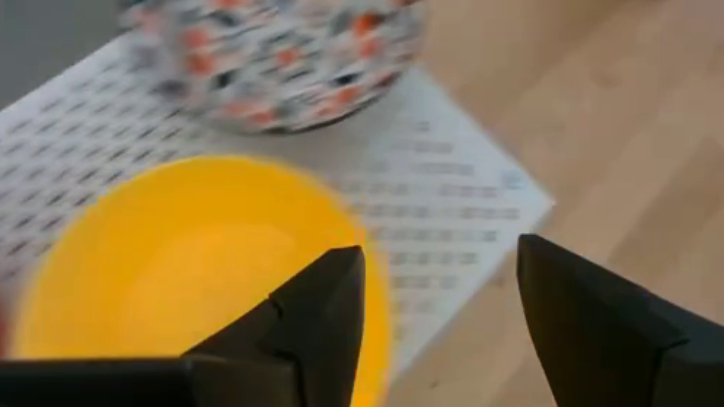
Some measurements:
With 40 mm more along my pointing direction, would I still be short of the yellow bowl @ 182,247? (Y/N)
Answer: Y
How far does the yellow bowl @ 182,247 sit to either side of the jaws? [millimetres] Count right as positive.
Answer: -92
